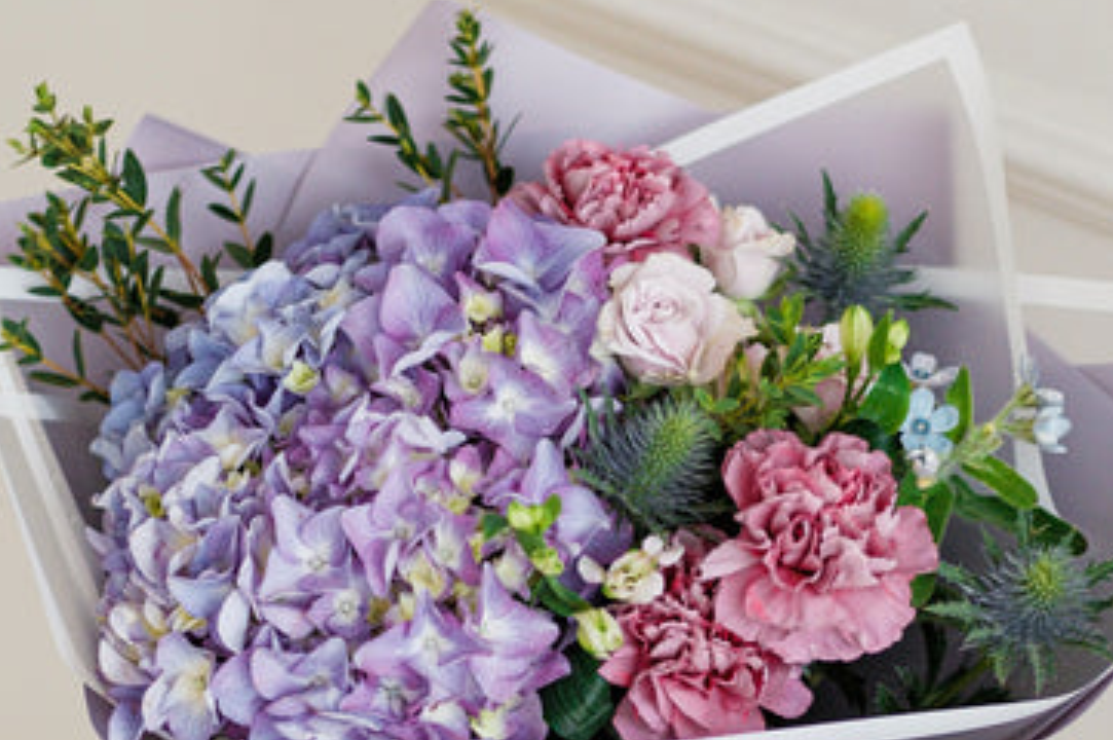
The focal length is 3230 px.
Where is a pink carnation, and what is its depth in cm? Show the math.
Pixel: (818, 547)
Opposite edges: (787, 433), (846, 658)
Size in pixels = sqrt((846 - 787)**2 + (658 - 433)**2) = 233 px
Physical size ~ 6.1 cm
Distance = focal length * physical size / size in pixels = 3230 * 6.1 / 233 = 84.6 cm
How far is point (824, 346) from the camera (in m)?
0.899
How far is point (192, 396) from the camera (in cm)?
93.5
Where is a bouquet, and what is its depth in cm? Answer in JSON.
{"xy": [578, 488], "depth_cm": 86.7}
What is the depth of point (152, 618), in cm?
90.1
